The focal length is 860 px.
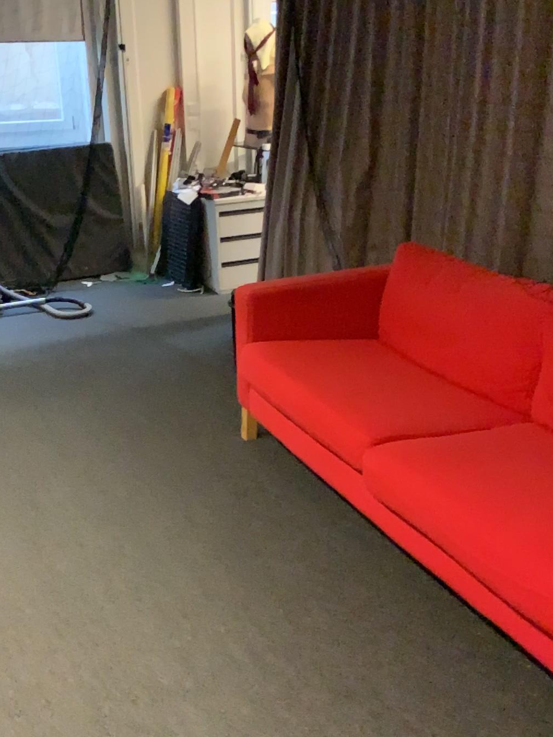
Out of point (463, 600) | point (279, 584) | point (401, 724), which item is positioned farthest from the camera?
point (279, 584)

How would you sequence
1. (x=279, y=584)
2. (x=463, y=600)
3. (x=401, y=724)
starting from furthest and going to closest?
(x=279, y=584) > (x=463, y=600) > (x=401, y=724)

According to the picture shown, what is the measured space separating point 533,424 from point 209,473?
3.90 feet

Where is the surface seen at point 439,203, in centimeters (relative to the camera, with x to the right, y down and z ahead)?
(71, -72, 382)

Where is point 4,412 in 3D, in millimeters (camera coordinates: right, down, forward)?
(-1199, 194, 3785)

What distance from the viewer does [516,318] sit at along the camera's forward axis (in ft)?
9.31

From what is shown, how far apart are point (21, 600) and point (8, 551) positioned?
0.94 ft

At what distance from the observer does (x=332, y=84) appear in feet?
13.9

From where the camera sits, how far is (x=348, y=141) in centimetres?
418

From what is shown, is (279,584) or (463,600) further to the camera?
(279,584)

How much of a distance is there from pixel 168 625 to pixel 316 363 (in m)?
1.14

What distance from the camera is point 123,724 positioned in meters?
2.02

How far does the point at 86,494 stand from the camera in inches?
121

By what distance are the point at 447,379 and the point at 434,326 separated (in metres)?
0.21

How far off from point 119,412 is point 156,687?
5.85 feet

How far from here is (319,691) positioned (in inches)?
83.7

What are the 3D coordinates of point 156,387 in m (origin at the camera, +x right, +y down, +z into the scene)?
(-0.56, 0.09, 4.04)

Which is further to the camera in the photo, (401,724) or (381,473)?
(381,473)

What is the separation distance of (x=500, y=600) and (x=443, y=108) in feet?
7.56

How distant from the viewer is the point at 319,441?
2847 millimetres

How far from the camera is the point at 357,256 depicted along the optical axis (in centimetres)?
433

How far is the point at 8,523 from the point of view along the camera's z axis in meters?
2.90
